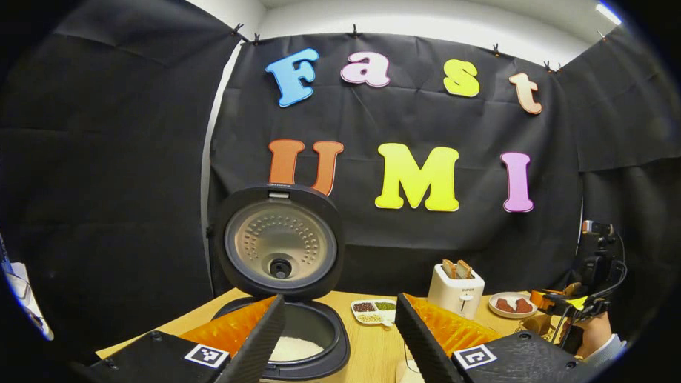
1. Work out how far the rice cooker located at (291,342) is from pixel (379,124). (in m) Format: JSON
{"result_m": 0.872}
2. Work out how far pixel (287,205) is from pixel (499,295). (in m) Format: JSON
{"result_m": 0.780}
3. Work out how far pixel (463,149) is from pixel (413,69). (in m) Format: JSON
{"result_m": 0.465}
